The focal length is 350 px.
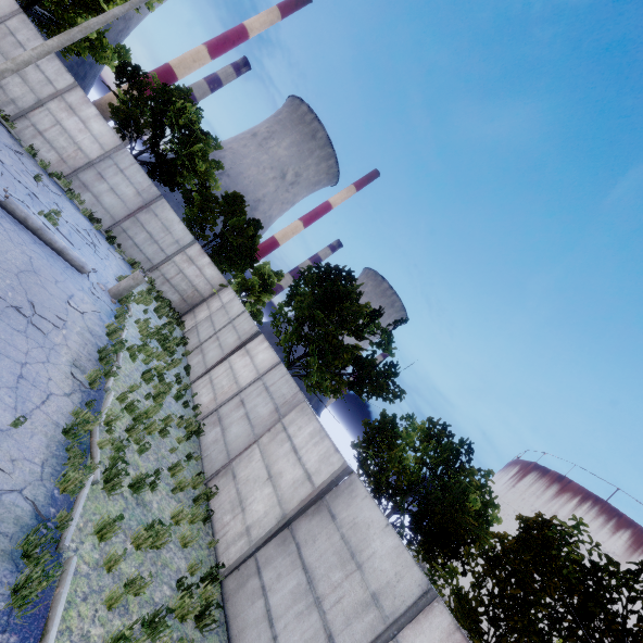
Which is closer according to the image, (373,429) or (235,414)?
(235,414)

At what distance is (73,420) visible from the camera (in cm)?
644

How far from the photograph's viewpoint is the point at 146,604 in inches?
218

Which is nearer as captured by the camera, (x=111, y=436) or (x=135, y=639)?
(x=135, y=639)

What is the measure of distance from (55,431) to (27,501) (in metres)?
1.60

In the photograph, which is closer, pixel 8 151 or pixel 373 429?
pixel 373 429

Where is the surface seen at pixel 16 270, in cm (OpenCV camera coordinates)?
(-753, -125, 884)

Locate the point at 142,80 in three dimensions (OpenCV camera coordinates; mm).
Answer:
(-11644, -15709, 23201)

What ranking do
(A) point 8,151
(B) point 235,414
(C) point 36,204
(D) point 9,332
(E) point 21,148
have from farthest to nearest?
(E) point 21,148
(A) point 8,151
(C) point 36,204
(B) point 235,414
(D) point 9,332

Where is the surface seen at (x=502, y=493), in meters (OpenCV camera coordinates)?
(35.65, 33.90, 67.11)

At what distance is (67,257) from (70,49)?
14748 mm

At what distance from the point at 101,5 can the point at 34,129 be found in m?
7.92

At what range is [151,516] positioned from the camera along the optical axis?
7085 mm

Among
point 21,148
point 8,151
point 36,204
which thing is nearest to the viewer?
point 36,204

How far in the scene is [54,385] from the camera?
7.19 metres

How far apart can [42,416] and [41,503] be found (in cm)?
180

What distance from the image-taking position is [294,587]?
22.1ft

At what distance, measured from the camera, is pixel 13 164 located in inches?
546

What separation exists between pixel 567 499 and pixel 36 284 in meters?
76.0

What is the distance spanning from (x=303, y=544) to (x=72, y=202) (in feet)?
63.2

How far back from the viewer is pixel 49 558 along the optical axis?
4416 mm

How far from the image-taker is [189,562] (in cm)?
717

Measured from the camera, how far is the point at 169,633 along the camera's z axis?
521 cm
